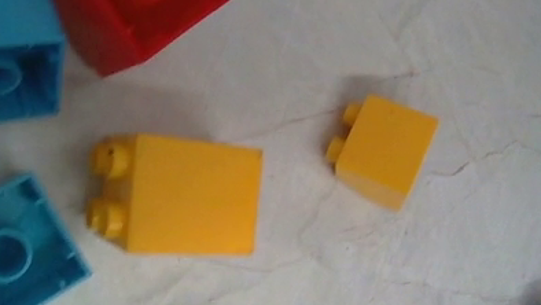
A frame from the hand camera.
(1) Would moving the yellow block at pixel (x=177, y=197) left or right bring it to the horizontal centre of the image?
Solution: right
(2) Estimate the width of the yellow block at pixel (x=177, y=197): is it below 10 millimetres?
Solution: nope
